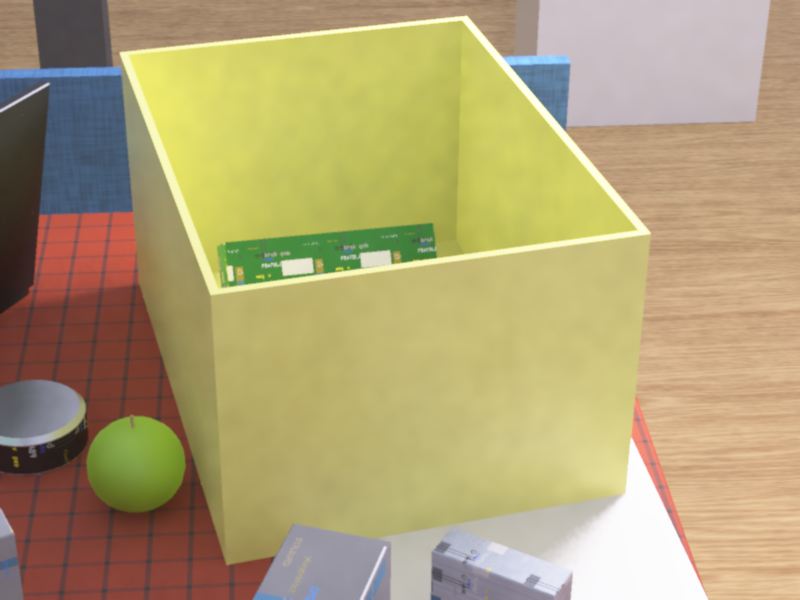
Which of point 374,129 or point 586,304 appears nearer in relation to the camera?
point 586,304

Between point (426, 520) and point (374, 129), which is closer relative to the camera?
point (426, 520)

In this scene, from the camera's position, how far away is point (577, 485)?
4.104ft

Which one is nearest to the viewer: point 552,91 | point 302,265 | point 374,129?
point 302,265

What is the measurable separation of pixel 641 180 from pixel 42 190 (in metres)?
1.886

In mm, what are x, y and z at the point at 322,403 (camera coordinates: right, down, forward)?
(-52, 69, 1149)

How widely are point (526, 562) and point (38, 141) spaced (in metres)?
0.577

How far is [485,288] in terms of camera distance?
3.737ft

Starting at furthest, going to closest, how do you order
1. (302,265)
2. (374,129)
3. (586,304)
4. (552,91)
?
(552,91) → (374,129) → (302,265) → (586,304)

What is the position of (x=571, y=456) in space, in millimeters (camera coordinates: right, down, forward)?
(124, 113, 1235)

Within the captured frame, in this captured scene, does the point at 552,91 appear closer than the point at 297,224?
No

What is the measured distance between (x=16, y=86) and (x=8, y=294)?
26.8 centimetres

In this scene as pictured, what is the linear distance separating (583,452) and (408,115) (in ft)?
1.327

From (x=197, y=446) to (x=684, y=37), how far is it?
96.28 inches

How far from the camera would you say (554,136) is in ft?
4.242

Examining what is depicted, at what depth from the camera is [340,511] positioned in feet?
3.939

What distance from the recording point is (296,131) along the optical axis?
4.874 ft

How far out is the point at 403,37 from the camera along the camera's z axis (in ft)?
4.818

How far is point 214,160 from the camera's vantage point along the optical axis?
1.477 m

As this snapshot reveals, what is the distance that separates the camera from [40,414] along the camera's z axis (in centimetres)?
129.1

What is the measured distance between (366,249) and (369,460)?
0.662 ft

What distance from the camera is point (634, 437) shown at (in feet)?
4.366

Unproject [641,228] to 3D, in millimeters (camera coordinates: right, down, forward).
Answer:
(163, -48, 1160)
